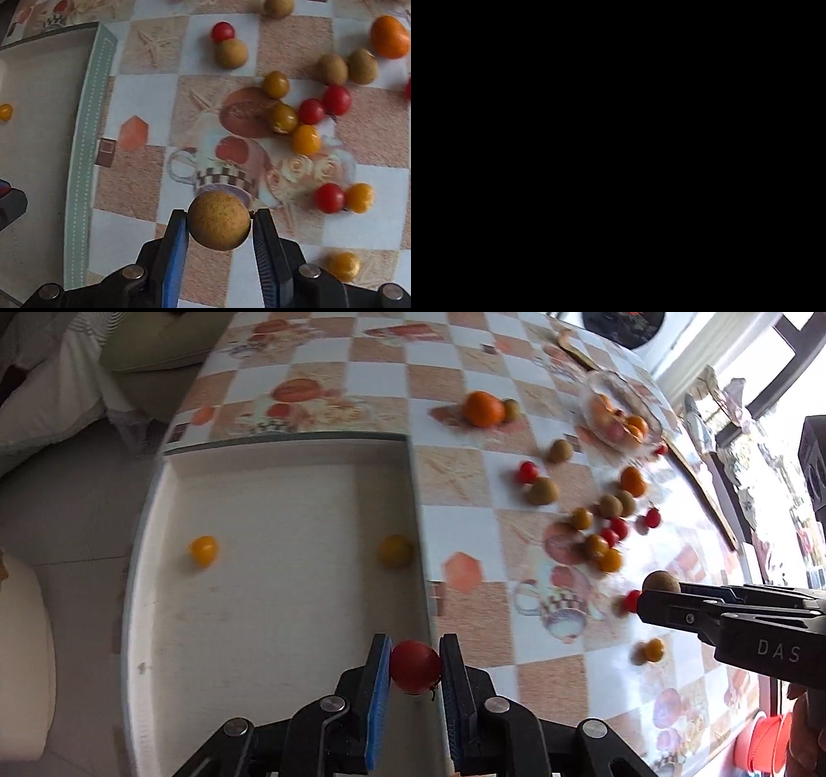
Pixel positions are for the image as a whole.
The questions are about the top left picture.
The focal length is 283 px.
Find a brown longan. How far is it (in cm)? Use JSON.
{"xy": [218, 220], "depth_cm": 10.4}
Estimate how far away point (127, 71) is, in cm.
25.1
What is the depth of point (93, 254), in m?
0.230
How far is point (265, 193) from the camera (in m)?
0.207
